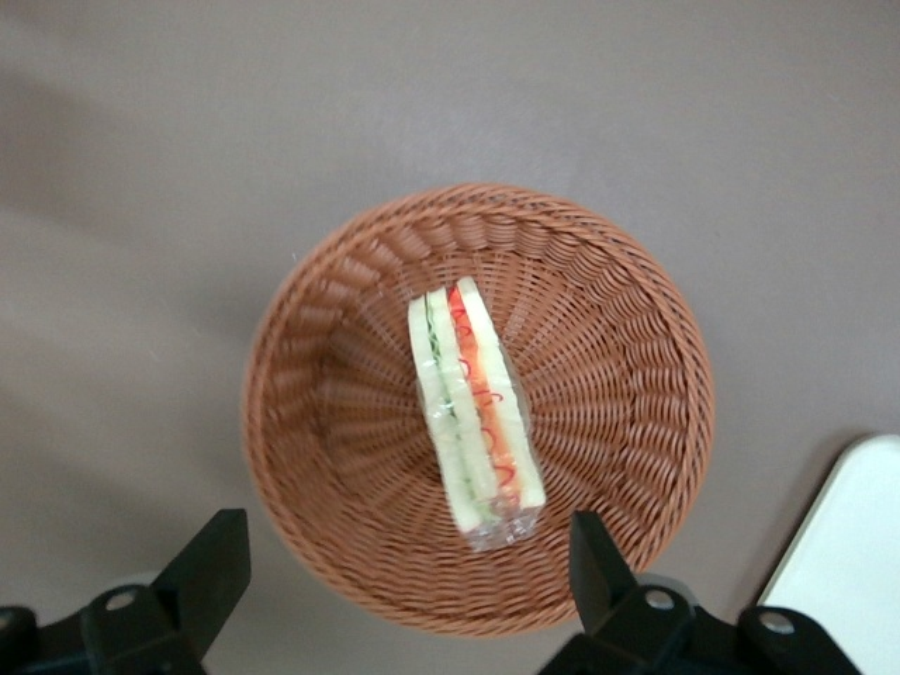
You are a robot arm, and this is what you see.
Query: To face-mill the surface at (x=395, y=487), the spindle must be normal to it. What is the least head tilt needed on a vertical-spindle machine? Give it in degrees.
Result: 4
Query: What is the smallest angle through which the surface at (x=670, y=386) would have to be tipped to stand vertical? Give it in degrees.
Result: 27
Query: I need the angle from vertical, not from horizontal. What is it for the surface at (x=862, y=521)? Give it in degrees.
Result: 89
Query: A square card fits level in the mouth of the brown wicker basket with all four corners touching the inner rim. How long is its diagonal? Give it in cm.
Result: 27.2
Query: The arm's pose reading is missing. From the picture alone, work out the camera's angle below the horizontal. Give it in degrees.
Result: 81
